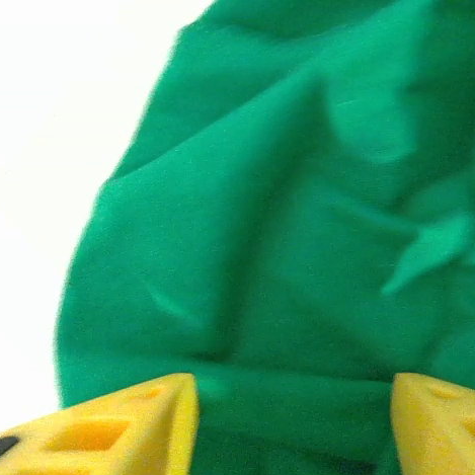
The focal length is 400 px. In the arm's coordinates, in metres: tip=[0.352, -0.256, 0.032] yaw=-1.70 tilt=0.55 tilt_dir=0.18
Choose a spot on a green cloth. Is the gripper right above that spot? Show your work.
Green cloth: at (307, 203)
Going straight down, the gripper lands at: (295, 392)
Gap right in the image ≈ 0.004 m
Gap up in the image ≈ 0.045 m
Image right, in the arm's axes = (cos(yaw), sin(yaw)) = (cos(-1.70), sin(-1.70)) = (-0.129, -0.992)
Image up, in the arm's axes = (-sin(yaw), cos(yaw)) = (0.992, -0.129)
Move = gap right · image right + gap up · image up = 0.004 · (-0.129, -0.992) + 0.045 · (0.992, -0.129) = (0.044, -0.010) m
Goal = tip + move = (0.352, -0.256) + (0.044, -0.010) = (0.396, -0.266) m
Distance to move = √(0.044² + (-0.010)²) = 0.045 m
Lined up (within 0.02 m)? 0.045 ≥ 0.02, so no
